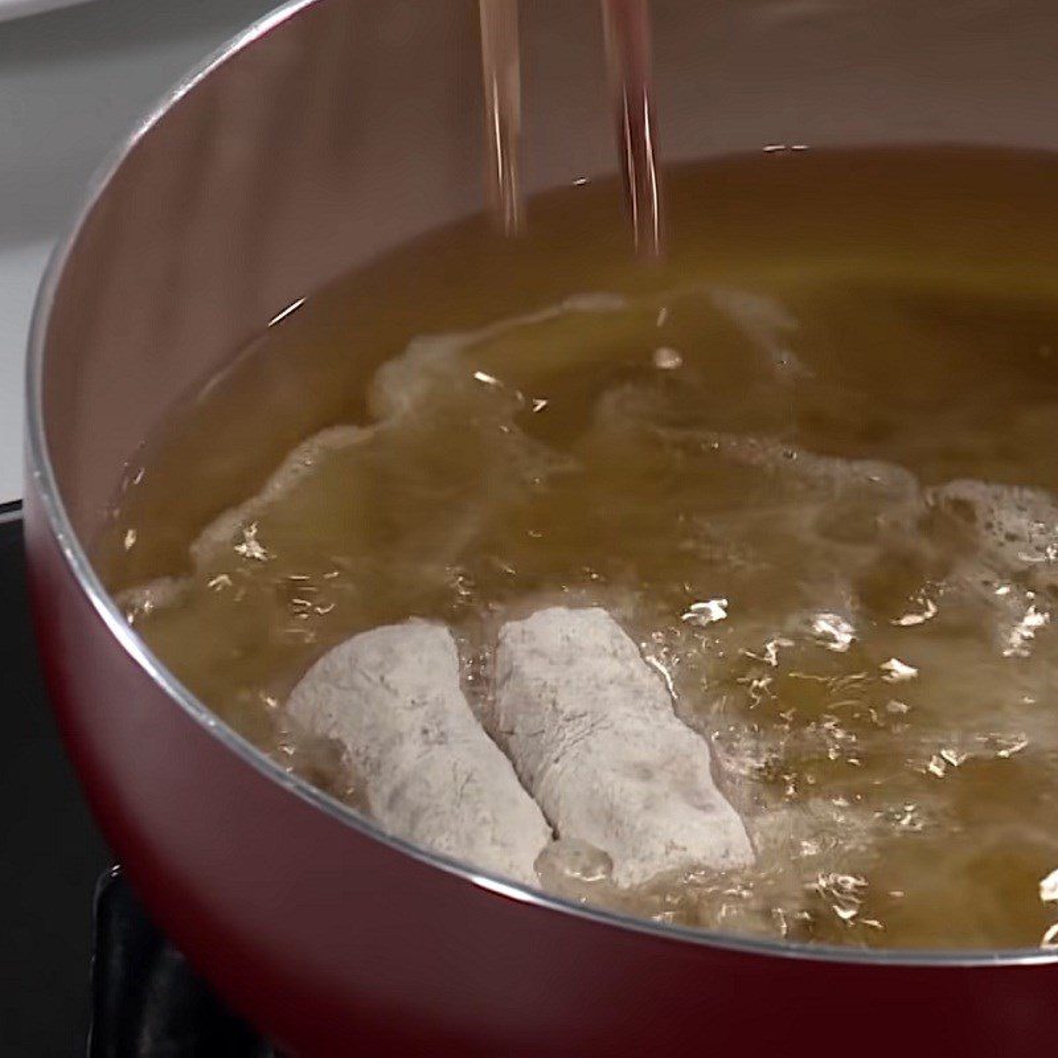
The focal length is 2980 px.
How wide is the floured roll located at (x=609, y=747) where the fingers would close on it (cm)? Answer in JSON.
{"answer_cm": 3.8}
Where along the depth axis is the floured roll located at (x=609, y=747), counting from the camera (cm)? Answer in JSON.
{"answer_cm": 67.6}
